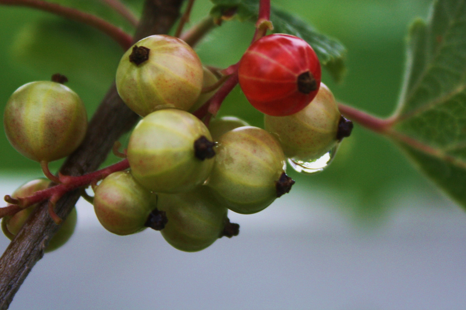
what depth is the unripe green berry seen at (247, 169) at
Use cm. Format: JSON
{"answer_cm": 8.1}
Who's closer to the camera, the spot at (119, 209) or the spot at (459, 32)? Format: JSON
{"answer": "spot at (119, 209)"}
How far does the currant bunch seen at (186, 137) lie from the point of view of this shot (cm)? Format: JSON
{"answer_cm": 7.7}
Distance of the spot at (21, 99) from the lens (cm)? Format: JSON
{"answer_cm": 8.7}
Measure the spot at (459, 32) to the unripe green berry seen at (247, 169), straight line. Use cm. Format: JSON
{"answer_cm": 4.0}
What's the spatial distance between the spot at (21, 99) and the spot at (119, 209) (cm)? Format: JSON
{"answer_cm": 1.6}
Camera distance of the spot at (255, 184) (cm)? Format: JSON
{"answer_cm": 8.1}
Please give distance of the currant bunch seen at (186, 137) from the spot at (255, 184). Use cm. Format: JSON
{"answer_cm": 0.8}
